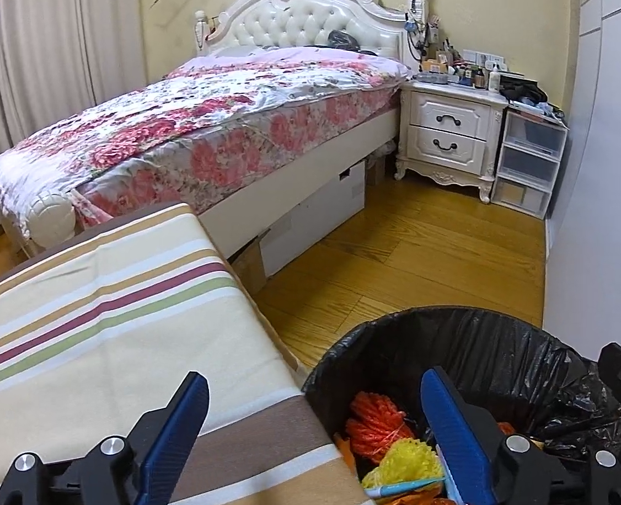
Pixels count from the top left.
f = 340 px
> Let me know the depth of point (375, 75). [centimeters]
Its depth is about 131.3 centimeters.
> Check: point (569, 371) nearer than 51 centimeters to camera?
yes
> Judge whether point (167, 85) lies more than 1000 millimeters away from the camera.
yes
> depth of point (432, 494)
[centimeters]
19.3 centimeters or so.
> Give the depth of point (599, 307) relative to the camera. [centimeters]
49.9 centimeters or so.
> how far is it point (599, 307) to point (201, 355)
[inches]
roughly 28.7 inches
